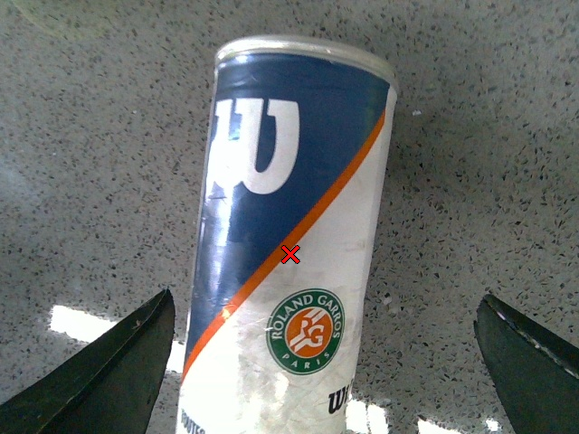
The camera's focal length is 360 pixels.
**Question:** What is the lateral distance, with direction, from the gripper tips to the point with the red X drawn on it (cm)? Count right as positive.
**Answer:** -0.8

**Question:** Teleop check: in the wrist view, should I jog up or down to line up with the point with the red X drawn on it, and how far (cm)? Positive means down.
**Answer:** -0.4

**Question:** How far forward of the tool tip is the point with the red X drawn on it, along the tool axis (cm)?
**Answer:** 1.7

